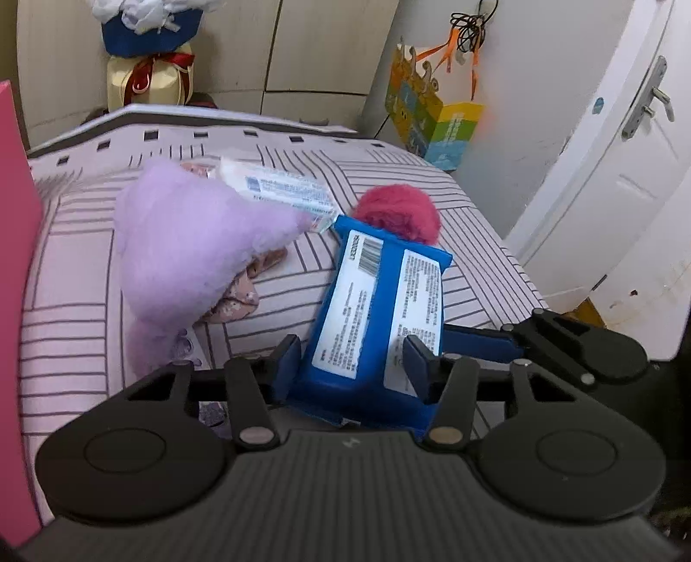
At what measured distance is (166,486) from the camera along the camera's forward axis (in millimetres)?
41

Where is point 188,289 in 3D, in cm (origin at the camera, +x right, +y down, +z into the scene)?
(-6.7, 1.0, 12.3)

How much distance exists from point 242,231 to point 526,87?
2.008 feet

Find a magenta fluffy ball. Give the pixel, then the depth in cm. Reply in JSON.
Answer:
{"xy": [399, 212], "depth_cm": 21.0}

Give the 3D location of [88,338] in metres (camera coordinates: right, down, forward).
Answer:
(-0.142, 0.039, 0.130)

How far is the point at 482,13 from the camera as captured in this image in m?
0.510

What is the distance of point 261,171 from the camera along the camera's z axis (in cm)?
20.0

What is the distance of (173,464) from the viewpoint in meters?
0.047

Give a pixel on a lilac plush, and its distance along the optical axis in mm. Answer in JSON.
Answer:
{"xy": [189, 246], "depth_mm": 122}

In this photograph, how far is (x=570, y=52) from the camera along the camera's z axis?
0.371m

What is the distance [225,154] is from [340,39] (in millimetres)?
729

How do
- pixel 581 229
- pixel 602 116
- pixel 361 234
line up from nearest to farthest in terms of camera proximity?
pixel 361 234 → pixel 602 116 → pixel 581 229

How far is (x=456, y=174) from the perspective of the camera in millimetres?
694

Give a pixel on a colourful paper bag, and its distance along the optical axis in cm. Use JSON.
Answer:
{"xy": [432, 126], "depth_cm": 57.5}

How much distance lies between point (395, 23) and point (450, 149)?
1.726 feet

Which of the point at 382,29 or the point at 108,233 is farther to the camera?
the point at 382,29

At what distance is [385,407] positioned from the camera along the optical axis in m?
0.143

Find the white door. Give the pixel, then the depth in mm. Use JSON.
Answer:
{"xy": [613, 172], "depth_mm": 530}

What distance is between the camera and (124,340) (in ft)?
0.454

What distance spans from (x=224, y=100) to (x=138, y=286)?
2.677ft

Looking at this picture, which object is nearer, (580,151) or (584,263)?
(580,151)
